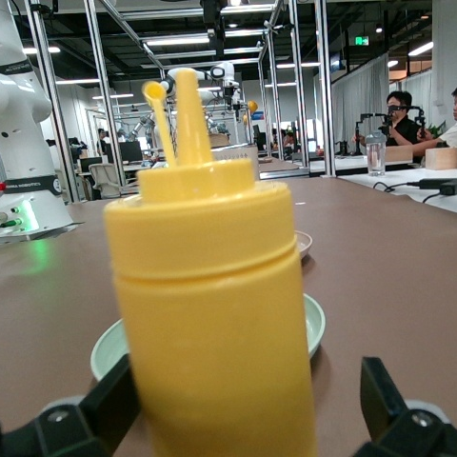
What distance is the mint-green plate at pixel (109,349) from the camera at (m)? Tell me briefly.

0.31 metres from the camera.

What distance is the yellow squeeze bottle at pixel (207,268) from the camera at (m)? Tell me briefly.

0.09 metres from the camera.

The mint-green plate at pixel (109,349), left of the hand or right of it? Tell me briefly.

Should be left.

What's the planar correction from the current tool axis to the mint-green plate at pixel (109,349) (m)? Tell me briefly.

Move the gripper 0.13 metres left and 0.06 metres down.

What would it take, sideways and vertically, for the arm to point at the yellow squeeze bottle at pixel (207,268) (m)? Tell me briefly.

Adjust 0.01 metres left and 0.06 metres up.

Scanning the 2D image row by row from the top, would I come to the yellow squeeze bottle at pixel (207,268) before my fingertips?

Yes.

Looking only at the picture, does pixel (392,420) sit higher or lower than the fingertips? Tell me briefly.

In the picture, pixel (392,420) appears lower than the fingertips.

